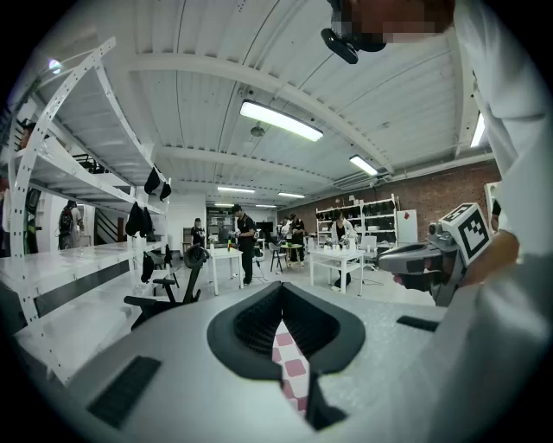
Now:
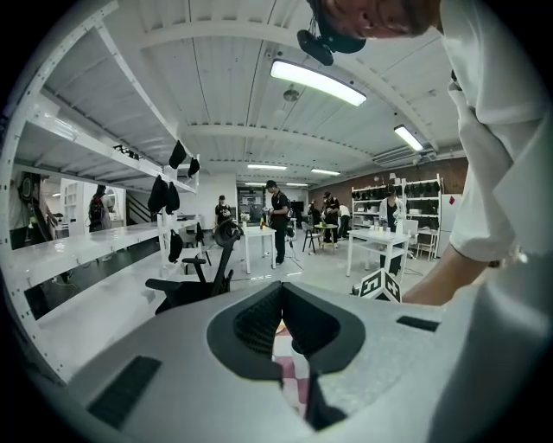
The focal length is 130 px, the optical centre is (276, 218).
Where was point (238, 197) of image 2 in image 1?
[207, 217]
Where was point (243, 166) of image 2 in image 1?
[213, 187]
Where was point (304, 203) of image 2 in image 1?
[273, 224]
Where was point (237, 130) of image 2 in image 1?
[209, 155]
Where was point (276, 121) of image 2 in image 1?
[245, 150]
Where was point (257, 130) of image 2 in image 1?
[227, 156]
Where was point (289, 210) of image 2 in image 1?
[255, 232]
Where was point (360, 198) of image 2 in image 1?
[324, 218]
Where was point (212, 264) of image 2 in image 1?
[180, 286]
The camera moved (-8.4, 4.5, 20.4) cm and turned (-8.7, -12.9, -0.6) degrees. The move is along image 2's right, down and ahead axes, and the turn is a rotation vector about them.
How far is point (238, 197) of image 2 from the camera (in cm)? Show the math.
In image 1: (207, 217)
Lens distortion: small
Without the rotation = (207, 217) rotated by (8.7, 12.9, 0.6) degrees = (241, 197)
Shift in x = 241 - 238 = 3 px, too small to triangulate
Depth: about 482.3 cm
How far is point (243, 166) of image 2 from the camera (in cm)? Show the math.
In image 1: (213, 187)
Lens distortion: small
Without the rotation = (213, 187) rotated by (8.7, 12.9, 0.6) degrees = (244, 168)
Shift in y = 168 - 166 = 2 px, too small to triangulate
Depth: about 446.9 cm
